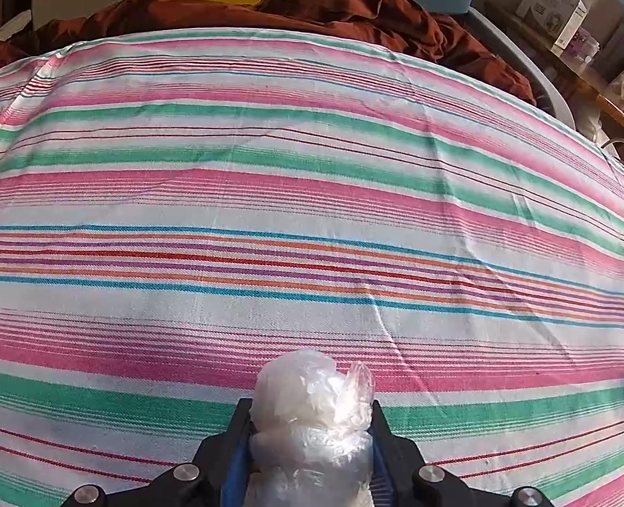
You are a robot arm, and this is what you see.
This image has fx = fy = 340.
Judging from the image, how far is the surface at <45, 457> from the surface at <141, 98> (mm)? No need to be exact. Don't use digits.
Two hundred twenty-two millimetres
Is the surface at <141, 98> nearer the camera than the surface at <99, 200>, or is it the reverse?
The surface at <99, 200>
Which lies at the greater depth: the surface at <45, 457> or the surface at <522, 453>?
The surface at <522, 453>
Depth estimate for the surface at <246, 466>, please. Measure in mm. No need to be exact. Don't use digits.
Eighty-one millimetres
How far back from the lens is the surface at <461, 387> (mm)? No need to be exact. Don't use digits.
One hundred thirty-four millimetres
Not the pixel distance, the real one: how far is the surface at <461, 387> from the surface at <99, 200> (mm)? No need to be exact. Don't use digits.
Two hundred one millimetres
Calculate the distance from the surface at <362, 260> to the surface at <522, 453>. Measure in mm. No need to be exact. Don't use digits.
One hundred twenty-six millimetres
How far is the surface at <362, 260> from where the picture was taken (mm)? No need to be exact. Don't use digits.
One hundred fifty-nine millimetres
